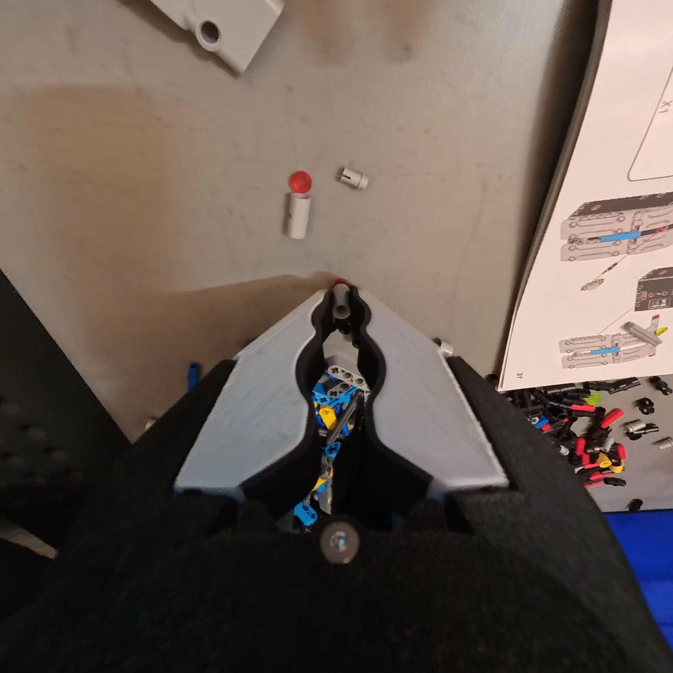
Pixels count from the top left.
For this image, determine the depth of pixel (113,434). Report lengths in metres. 0.216
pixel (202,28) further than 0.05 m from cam Yes.
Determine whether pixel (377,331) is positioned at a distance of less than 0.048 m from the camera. No.
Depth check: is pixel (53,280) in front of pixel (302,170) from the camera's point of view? No.
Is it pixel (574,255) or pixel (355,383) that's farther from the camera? pixel (355,383)
